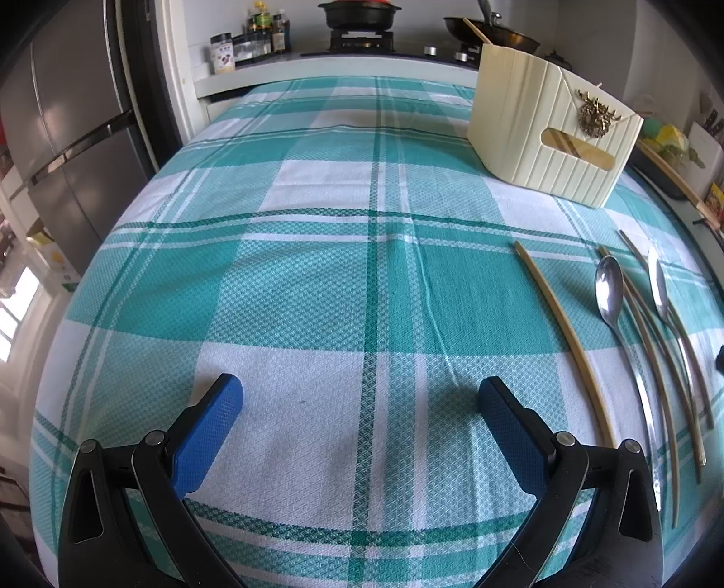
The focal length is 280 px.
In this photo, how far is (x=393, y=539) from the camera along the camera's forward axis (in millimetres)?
74

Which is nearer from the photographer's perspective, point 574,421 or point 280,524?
point 280,524

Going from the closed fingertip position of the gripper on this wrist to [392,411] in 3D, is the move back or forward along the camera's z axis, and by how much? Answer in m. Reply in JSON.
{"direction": "back", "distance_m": 0.025}

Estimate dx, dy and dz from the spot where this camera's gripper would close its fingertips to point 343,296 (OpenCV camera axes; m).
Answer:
(-0.008, -0.037, 0.008)

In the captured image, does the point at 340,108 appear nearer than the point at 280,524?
No

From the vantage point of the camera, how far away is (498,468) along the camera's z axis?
89 millimetres

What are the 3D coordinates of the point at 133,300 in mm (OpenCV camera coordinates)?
(-143, 0, 134)

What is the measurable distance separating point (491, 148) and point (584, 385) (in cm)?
21.5

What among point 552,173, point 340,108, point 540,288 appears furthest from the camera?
point 340,108

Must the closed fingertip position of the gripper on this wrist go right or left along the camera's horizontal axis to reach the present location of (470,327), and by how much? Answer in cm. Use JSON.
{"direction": "right", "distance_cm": 5.5}

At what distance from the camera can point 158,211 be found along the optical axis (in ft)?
0.614

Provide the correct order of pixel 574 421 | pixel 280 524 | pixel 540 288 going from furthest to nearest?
pixel 540 288
pixel 574 421
pixel 280 524

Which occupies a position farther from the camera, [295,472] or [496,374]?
[496,374]

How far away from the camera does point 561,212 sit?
0.197m

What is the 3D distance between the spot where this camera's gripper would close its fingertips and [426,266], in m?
0.068

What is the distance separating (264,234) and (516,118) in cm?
21.9

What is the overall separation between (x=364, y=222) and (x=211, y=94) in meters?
0.643

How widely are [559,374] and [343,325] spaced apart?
11.3 centimetres

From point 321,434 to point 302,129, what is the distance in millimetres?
308

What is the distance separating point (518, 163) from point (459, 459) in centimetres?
23.4

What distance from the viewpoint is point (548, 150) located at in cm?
17.7

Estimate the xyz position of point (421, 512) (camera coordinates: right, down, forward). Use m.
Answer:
(0.023, 0.080, 0.081)

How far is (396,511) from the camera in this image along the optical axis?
8.1 centimetres

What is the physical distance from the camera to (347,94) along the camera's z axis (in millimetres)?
383

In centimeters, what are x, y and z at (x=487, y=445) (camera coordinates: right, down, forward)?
(5.3, 6.0, 9.6)

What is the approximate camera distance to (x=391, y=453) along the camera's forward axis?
9.5 centimetres

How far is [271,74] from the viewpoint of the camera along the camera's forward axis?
0.453 meters
